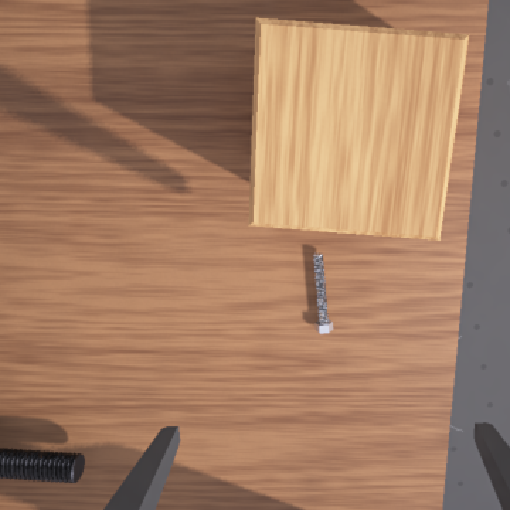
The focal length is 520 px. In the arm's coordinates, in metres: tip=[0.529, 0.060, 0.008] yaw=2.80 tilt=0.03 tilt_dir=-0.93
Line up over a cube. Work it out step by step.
Cube: at (353, 128)
Where the gripper would land: (329, 309)
Gap right in the image ≈ 0.008 m
Gap up in the image ≈ 0.074 m
Image right, in the arm's axes = (cos(yaw), sin(yaw)) = (cos(2.80), sin(2.80)) = (-0.942, 0.335)
Image up, in the arm's axes = (-sin(yaw), cos(yaw)) = (-0.335, -0.942)
Move = gap right * image right + gap up * image up = 0.008 * (-0.942, 0.335) + 0.074 * (-0.335, -0.942) = (-0.032, -0.067) m
New position = tip + move = (0.529, 0.060) + (-0.032, -0.067) = (0.497, -0.007) m
Distance to move = sqrt((-0.032)^2 + (-0.067)^2) = 0.074 m
Lined up before moving (within 0.02 m)? 0.074 >= 0.02, so no
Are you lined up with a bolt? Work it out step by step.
Bolt: at (322, 301)
Where the gripper would land: (329, 309)
Gap right in the image ≈ -0.003 m
Gap up in the image ≈ 0.005 m
Image right, in the arm's axes = (cos(yaw), sin(yaw)) = (cos(2.80), sin(2.80)) = (-0.942, 0.335)
Image up, in the arm's axes = (-sin(yaw), cos(yaw)) = (-0.335, -0.942)
Move = gap right * image right + gap up * image up = -0.003 * (-0.942, 0.335) + 0.005 * (-0.335, -0.942) = (0.001, -0.006) m
New position = tip + move = (0.529, 0.060) + (0.001, -0.006) = (0.530, 0.054) m
Distance to move = sqrt(0.001^2 + (-0.006)^2) = 0.006 m
Lined up (within 0.02 m)? 0.006 < 0.02, so yes
